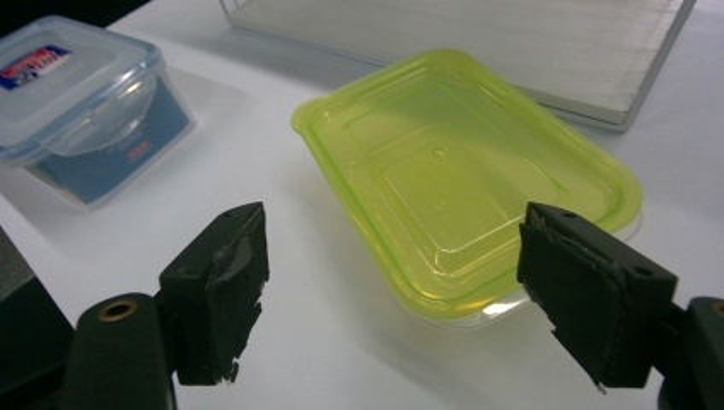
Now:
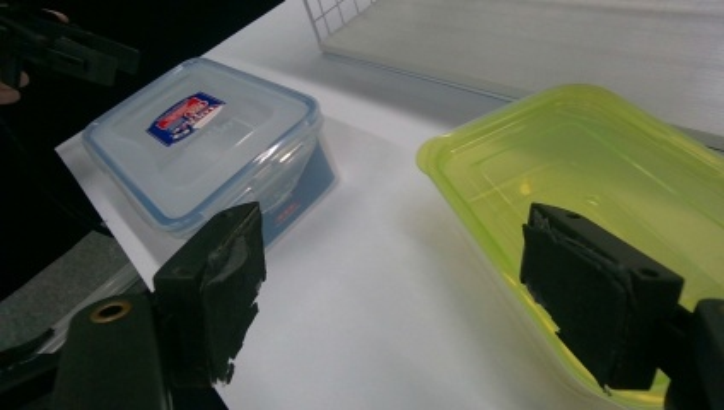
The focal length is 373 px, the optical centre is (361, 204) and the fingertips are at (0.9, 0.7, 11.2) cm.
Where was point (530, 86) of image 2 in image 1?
[405, 52]
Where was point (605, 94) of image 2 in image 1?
[464, 58]
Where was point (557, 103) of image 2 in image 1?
[424, 67]
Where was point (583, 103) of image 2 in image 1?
[445, 66]
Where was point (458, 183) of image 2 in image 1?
[328, 143]
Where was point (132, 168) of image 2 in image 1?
out of view
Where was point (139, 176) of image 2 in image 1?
out of view
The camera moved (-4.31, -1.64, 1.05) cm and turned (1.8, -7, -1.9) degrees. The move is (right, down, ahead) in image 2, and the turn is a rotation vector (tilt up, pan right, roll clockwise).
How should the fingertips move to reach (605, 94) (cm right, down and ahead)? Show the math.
Match in image 1: (464, 58)
Lens distortion: small
Corrected for the turn = (464, 58) rotated by (-1.8, 7, 1.9) degrees = (518, 70)
Disparity in x = 518 − 605 = -87 px
Pixels from centre = 518 − 361 = 157 px
Depth = (focal length × move right − pixels from centre × move ahead) / disparity = (373 × (-4.31) − 157 × 1.05) / (-87) = (-1607.63 − 164.85) / (-87) = -1772.48 / (-87) = 20.4 cm
Right of the camera ≈ 13.5 cm
Down from the camera ≈ -6.1 cm
Offset = (right, down, depth) − fingertips = (13.5, -6.1, 20.4) − (0.9, 0.7, 11.2) = (12.6, -6.8, 9.2) cm
Between the fingers? no
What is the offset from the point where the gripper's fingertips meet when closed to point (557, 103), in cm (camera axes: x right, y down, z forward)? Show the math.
Match in image 1: (424, 67)
Lens distortion: small
Corrected for the turn = (424, 67) rotated by (-1.8, 7, 1.9) degrees = (476, 79)
Disparity in x = 476 − 557 = -81 px
Pixels from centre = 476 − 361 = 115 px
Depth = (focal length × move right − pixels from centre × move ahead) / disparity = (373 × (-4.31) − 115 × 1.05) / (-81) = (-1607.63 − 120.75) / (-81) = -1728.38 / (-81) = 21.3 cm
Right of the camera ≈ 11.3 cm
Down from the camera ≈ -5.9 cm
Offset = (right, down, depth) − fingertips = (11.3, -5.9, 21.3) − (0.9, 0.7, 11.2) = (10.4, -6.6, 10.1) cm
Between the fingers? no
